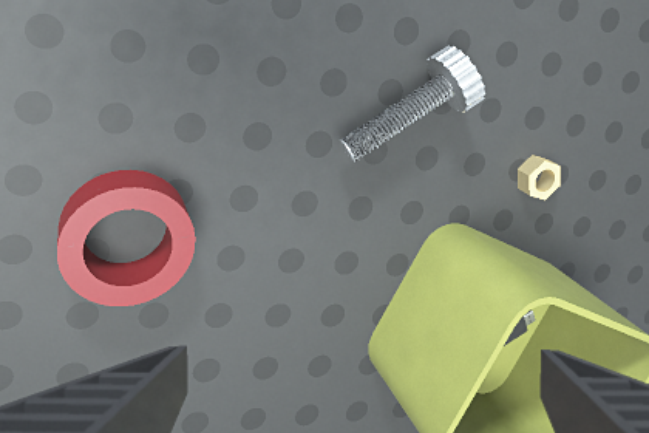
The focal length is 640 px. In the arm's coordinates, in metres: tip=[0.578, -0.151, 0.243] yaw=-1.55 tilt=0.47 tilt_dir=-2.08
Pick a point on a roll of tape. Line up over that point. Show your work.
Roll of tape: at (132, 274)
Going straight down, the gripper lands at: (207, 127)
Error right in the image ≈ -0.035 m
Error up in the image ≈ -0.053 m
Image right, in the arm's axes = (cos(yaw), sin(yaw)) = (cos(-1.55), sin(-1.55)) = (0.021, -1.000)
Image up, in the arm's axes = (-sin(yaw), cos(yaw)) = (1.000, 0.021)
Move = error right × image right + error up × image up = -0.035 × (0.021, -1.000) + (-0.053) × (1.000, 0.021) = (-0.054, 0.034) m
Goal = tip + move = (0.578, -0.151) + (-0.054, 0.034) = (0.524, -0.117) m
Length of the move = √((-0.054)² + 0.034²) = 0.064 m
Already lined up (within 0.02 m)? 0.064 ≥ 0.02, so no
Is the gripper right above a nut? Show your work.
Nut: at (546, 180)
Going straight down, the gripper lands at: (207, 127)
Error right in the image ≈ 0.172 m
Error up in the image ≈ -0.049 m
Image right, in the arm's axes = (cos(yaw), sin(yaw)) = (cos(-1.55), sin(-1.55)) = (0.021, -1.000)
Image up, in the arm's axes = (-sin(yaw), cos(yaw)) = (1.000, 0.021)
Move = error right × image right + error up × image up = 0.172 × (0.021, -1.000) + (-0.049) × (1.000, 0.021) = (-0.045, -0.173) m
Goal = tip + move = (0.578, -0.151) + (-0.045, -0.173) = (0.533, -0.324) m
Length of the move = √((-0.045)² + (-0.173)²) = 0.179 m
Lined up (within 0.02 m)? 0.179 ≥ 0.02, so no
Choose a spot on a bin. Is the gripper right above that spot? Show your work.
Bin: at (462, 340)
Going straight down, the gripper lands at: (207, 127)
Error right in the image ≈ 0.092 m
Error up in the image ≈ -0.090 m
Image right, in the arm's axes = (cos(yaw), sin(yaw)) = (cos(-1.55), sin(-1.55)) = (0.021, -1.000)
Image up, in the arm's axes = (-sin(yaw), cos(yaw)) = (1.000, 0.021)
Move = error right × image right + error up × image up = 0.092 × (0.021, -1.000) + (-0.090) × (1.000, 0.021) = (-0.088, -0.094) m
Goal = tip + move = (0.578, -0.151) + (-0.088, -0.094) = (0.490, -0.245) m
Length of the move = √((-0.088)² + (-0.094)²) = 0.129 m
Lined up (within 0.02 m)? 0.129 ≥ 0.02, so no
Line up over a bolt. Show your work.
Bolt: at (445, 84)
Going straight down, the gripper lands at: (207, 127)
Error right in the image ≈ 0.100 m
Error up in the image ≈ 0.013 m
Image right, in the arm's axes = (cos(yaw), sin(yaw)) = (cos(-1.55), sin(-1.55)) = (0.021, -1.000)
Image up, in the arm's axes = (-sin(yaw), cos(yaw)) = (1.000, 0.021)
Move = error right × image right + error up × image up = 0.100 × (0.021, -1.000) + 0.013 × (1.000, 0.021) = (0.015, -0.100) m
Goal = tip + move = (0.578, -0.151) + (0.015, -0.100) = (0.593, -0.251) m
Length of the move = √(0.015² + (-0.100)²) = 0.101 m
Already lined up (within 0.02 m)? 0.101 ≥ 0.02, so no
